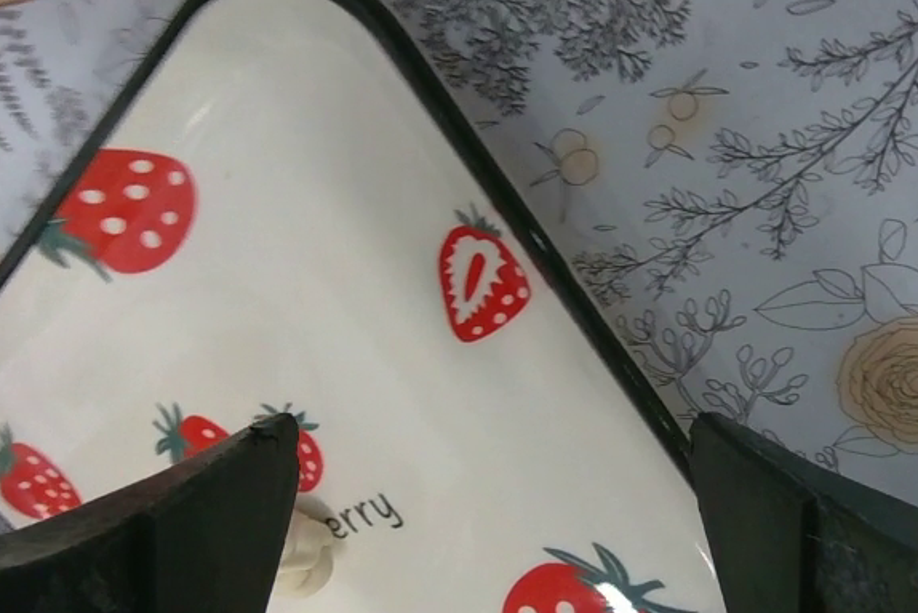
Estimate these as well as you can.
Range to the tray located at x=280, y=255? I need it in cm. ~22.8 cm
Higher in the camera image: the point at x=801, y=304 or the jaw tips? The point at x=801, y=304
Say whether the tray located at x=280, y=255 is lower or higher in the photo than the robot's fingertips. Higher
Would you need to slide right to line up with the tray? No
